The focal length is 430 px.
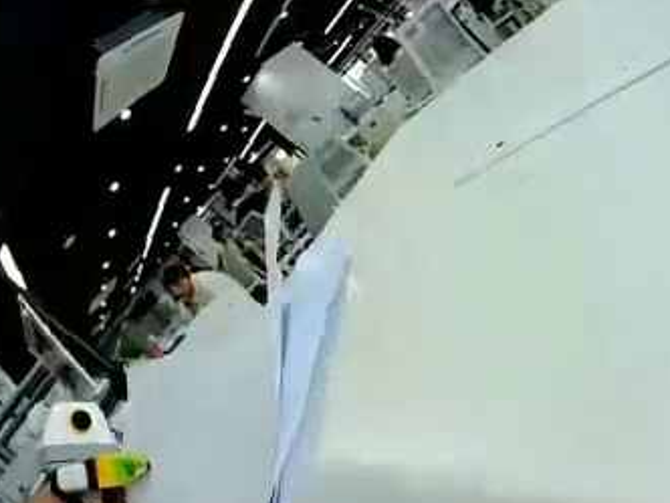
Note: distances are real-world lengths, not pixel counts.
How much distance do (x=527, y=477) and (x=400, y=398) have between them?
0.099m

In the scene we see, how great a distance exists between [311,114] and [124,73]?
333.9cm

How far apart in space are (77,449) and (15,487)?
174.98 inches

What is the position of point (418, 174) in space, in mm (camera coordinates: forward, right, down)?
(543, 110, -102)

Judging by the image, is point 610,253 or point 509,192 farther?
point 509,192

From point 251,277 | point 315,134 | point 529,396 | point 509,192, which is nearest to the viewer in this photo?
point 529,396

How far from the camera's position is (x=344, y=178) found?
3634 mm

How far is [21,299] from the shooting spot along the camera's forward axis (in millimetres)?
655

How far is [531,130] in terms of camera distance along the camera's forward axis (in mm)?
331

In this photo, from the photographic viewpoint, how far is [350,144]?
148.37 inches

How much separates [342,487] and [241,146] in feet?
19.127

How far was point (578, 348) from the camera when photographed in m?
0.137

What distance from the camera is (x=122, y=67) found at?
9.335 feet

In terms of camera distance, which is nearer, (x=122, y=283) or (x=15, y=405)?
(x=15, y=405)

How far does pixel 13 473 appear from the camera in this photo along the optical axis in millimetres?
2986

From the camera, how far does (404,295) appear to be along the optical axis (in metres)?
0.301

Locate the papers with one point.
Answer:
[291,376]

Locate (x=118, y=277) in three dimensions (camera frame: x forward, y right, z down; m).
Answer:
(5.278, -2.944, 0.275)
